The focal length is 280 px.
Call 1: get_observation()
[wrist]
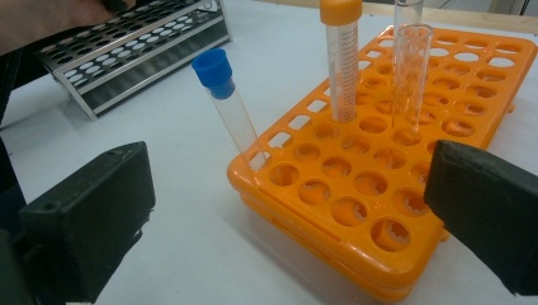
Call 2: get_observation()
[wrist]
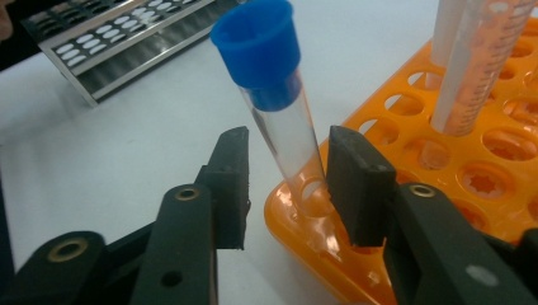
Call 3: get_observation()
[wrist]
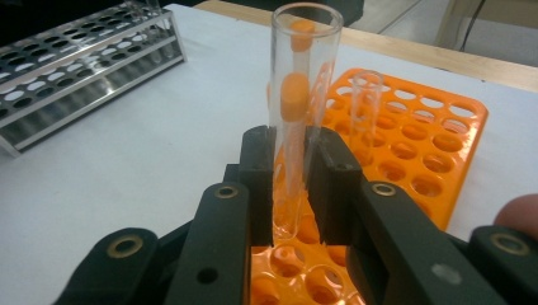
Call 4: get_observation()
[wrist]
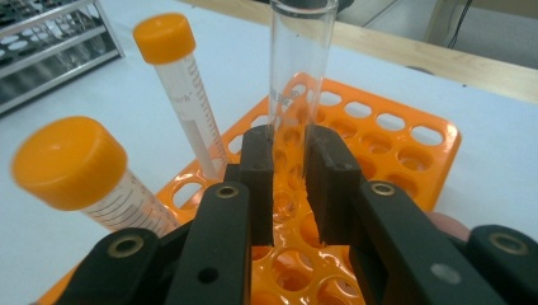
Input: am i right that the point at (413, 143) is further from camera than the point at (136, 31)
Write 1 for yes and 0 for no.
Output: 1
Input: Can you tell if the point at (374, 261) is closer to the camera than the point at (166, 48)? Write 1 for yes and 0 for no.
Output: 1
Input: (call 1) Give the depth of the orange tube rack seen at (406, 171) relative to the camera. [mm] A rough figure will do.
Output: approx. 156 mm
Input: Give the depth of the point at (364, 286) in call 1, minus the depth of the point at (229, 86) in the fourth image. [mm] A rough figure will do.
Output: -152 mm
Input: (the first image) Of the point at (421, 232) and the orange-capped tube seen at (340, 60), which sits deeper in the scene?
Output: the orange-capped tube seen at (340, 60)
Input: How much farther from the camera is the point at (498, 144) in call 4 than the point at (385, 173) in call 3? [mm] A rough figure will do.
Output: 30 mm
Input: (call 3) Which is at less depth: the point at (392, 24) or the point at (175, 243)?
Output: the point at (175, 243)
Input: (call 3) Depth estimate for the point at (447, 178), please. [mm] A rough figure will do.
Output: approx. 175 mm
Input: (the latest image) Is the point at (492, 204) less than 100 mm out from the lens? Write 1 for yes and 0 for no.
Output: 0
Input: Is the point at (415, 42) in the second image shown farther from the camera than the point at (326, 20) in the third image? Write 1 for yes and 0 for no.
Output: 1
